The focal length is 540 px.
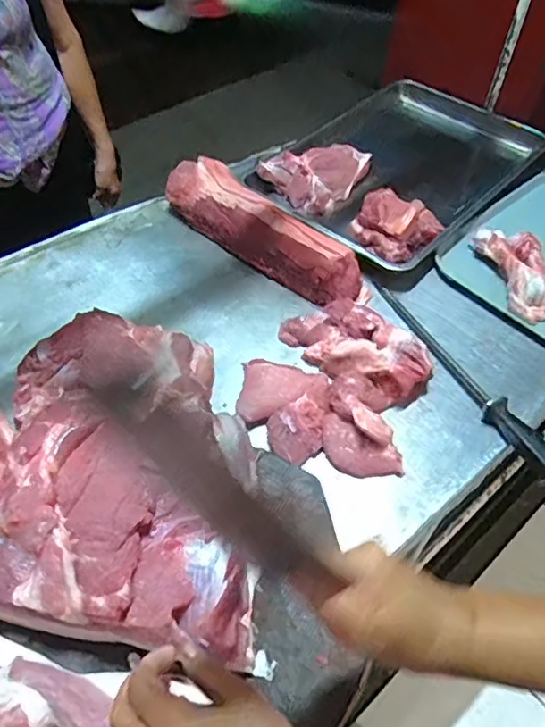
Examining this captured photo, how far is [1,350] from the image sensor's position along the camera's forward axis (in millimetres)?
808

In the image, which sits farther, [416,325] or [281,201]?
[281,201]

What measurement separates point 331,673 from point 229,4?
27.29 inches

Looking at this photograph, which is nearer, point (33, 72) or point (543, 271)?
point (543, 271)

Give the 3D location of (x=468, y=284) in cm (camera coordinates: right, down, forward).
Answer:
(32.7, -13.2, 90.0)

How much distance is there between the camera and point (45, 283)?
0.89 meters

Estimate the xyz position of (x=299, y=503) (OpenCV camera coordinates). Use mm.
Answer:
(29, 147, 568)

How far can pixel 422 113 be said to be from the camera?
1.27 metres

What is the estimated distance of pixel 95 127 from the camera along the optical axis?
116.2cm

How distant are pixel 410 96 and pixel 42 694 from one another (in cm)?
132.8

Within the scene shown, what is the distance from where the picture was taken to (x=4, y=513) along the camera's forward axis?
0.47 meters

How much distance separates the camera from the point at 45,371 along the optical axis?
709 mm

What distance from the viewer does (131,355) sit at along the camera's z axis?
0.71 m

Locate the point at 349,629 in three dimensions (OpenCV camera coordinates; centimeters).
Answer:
(4.9, 17.0, 34.6)

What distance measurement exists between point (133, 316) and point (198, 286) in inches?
4.76

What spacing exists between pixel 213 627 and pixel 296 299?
1.894 feet

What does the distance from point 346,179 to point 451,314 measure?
1.214 feet

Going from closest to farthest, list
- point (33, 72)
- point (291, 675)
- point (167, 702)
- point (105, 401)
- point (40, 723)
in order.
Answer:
point (167, 702) → point (40, 723) → point (291, 675) → point (105, 401) → point (33, 72)

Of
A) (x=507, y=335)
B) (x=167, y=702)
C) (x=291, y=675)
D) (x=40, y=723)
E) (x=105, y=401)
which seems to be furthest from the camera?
(x=507, y=335)

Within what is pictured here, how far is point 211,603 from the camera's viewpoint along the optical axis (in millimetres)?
434

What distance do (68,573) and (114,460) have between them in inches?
4.08

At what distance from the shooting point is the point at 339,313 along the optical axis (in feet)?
2.71

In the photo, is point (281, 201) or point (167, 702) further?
point (281, 201)
